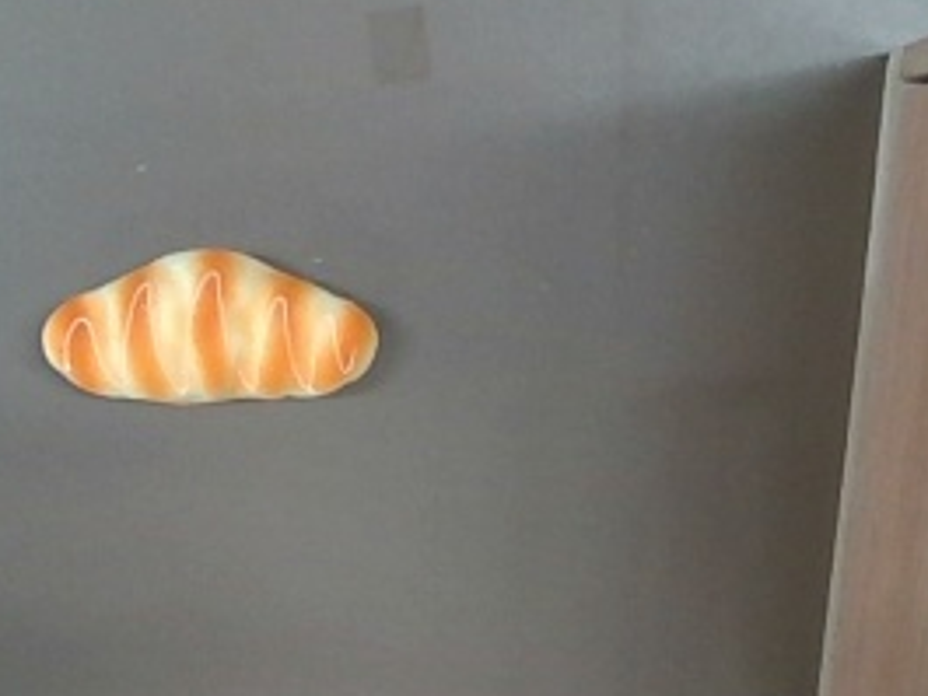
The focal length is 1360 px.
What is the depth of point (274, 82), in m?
0.562
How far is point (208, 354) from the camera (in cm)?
54.7
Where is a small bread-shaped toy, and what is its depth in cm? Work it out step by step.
Pixel: (208, 323)
Opposite edges: (47, 327), (372, 327)
Size in the image = 372 - 47 = 325 px
Actual size ≈ 13.3 cm
Distance = focal length × actual size / size in the image = 1360 × 13.3 / 325 = 55.7 cm
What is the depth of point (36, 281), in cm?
57.7
